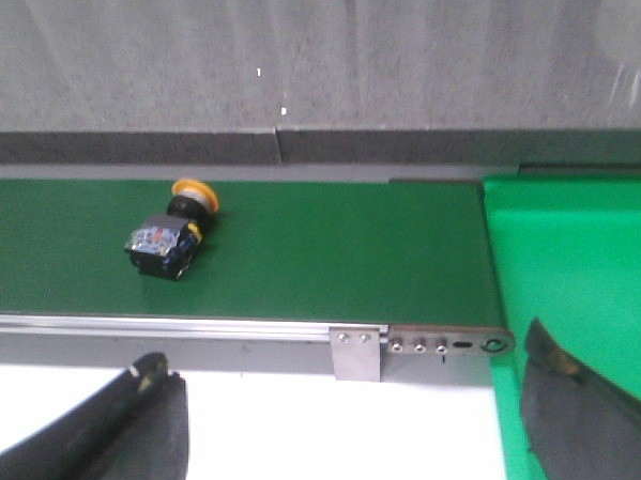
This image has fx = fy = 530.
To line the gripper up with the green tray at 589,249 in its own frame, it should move 21.7 cm right and 10.1 cm down.
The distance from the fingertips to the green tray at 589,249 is 41.8 cm.
